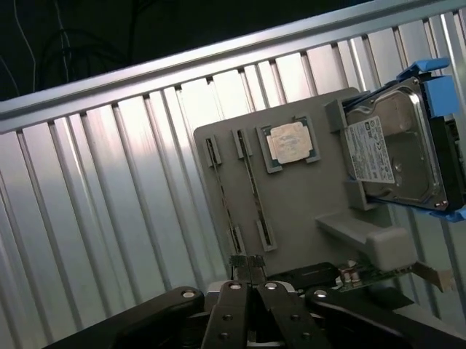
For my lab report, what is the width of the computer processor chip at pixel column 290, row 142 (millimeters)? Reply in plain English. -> The computer processor chip at pixel column 290, row 142 has a width of 48 mm.
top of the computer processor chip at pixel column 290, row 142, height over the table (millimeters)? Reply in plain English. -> The top of the computer processor chip at pixel column 290, row 142 is 23 mm above the table.
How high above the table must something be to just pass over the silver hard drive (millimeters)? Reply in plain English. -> The top of the silver hard drive is 152 mm above the table.
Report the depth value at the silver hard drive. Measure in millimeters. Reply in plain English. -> Relative to the camera, the silver hard drive sits at a depth of 243 mm.
